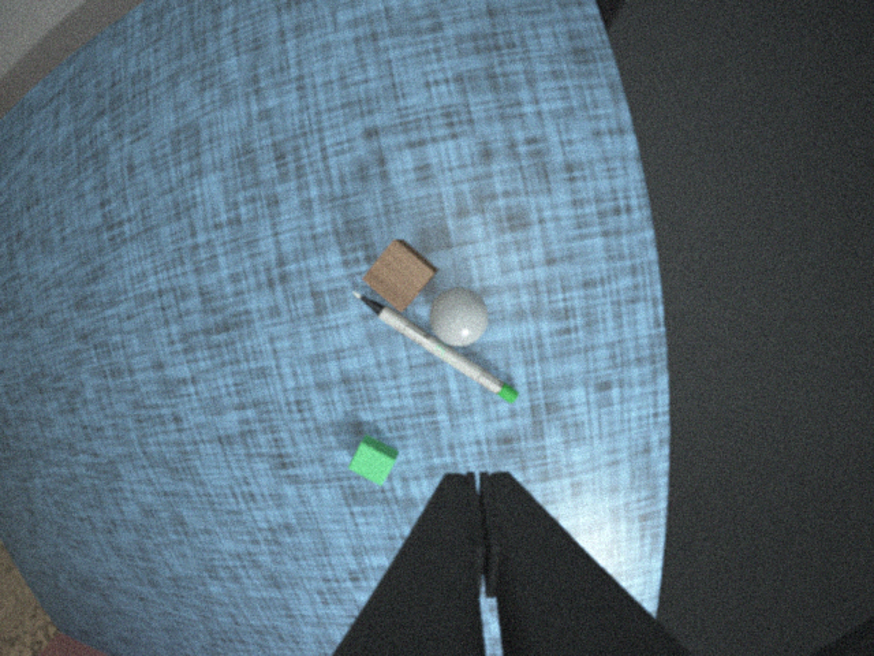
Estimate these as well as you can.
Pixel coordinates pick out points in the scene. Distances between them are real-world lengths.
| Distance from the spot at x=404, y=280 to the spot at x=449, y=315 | 0.036 m |
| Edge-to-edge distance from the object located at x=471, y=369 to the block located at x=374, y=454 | 0.086 m |
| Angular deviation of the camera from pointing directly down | 13° |
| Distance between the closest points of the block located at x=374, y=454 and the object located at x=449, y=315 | 0.103 m |
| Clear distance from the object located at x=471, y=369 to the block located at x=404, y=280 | 0.008 m |
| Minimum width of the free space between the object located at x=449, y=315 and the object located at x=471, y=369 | 0.008 m |
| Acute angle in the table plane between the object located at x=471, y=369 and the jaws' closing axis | 33° |
